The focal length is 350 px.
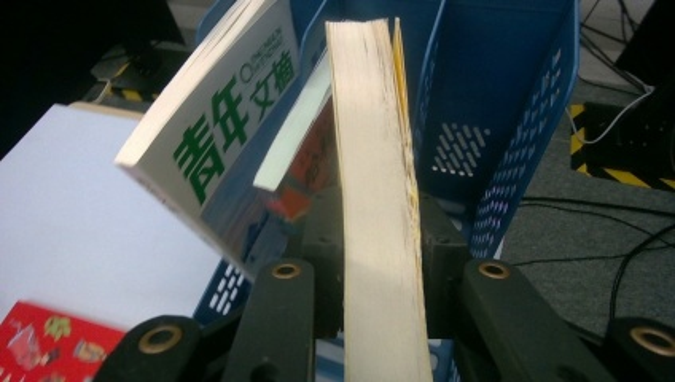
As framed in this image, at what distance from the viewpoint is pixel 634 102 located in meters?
1.314

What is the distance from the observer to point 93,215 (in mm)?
506

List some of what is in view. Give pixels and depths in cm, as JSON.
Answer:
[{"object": "yellow book", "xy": [374, 198], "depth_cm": 8.5}]

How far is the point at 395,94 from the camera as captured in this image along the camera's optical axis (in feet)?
0.317

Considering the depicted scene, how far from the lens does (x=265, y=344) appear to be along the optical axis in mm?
52

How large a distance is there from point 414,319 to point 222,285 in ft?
1.118

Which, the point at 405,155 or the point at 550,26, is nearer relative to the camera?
the point at 405,155

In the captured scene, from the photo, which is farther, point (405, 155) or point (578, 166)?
point (578, 166)

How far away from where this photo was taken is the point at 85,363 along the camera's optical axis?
1.281ft

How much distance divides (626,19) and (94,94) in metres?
2.341

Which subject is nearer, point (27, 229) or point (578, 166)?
point (27, 229)

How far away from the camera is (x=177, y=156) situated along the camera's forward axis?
0.228m

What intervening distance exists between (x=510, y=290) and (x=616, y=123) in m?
1.566

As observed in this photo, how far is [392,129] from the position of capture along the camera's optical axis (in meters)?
0.092

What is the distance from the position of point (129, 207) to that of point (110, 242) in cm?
5.6

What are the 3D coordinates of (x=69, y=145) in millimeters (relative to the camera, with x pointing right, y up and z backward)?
(-454, 77, -583)

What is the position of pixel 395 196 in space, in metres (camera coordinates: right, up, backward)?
(0.014, -0.001, -0.085)

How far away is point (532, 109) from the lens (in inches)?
10.53
